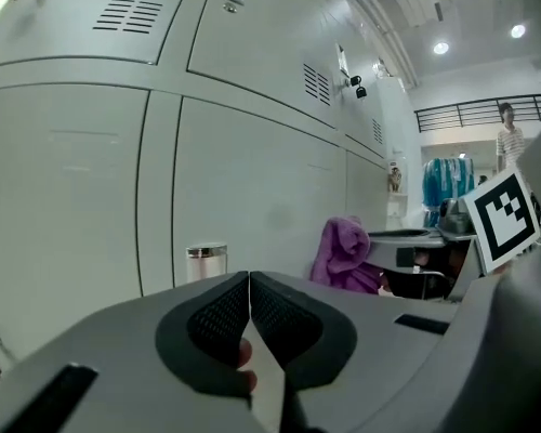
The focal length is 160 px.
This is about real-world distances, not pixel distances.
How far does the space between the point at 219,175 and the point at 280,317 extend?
0.411ft

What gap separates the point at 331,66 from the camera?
24.3cm

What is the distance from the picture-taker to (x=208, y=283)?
93mm

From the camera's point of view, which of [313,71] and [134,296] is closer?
[134,296]

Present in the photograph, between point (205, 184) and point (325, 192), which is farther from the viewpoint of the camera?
point (325, 192)

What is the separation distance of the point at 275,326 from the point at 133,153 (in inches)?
6.27

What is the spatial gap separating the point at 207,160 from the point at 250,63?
137 millimetres

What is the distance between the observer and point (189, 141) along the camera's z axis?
0.12 m

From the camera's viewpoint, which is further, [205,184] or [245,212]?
[245,212]

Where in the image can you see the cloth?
(343, 253)

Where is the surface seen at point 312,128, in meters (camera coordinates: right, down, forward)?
(0.064, -0.127, 0.218)

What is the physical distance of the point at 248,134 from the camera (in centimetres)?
15.8

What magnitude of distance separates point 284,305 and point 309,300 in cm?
1.3

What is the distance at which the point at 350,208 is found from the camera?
0.31 meters

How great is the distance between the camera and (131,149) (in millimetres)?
95

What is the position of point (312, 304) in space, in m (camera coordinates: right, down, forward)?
(0.020, 0.041, 0.073)

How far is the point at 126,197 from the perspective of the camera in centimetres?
10.0

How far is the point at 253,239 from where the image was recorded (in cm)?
18.2
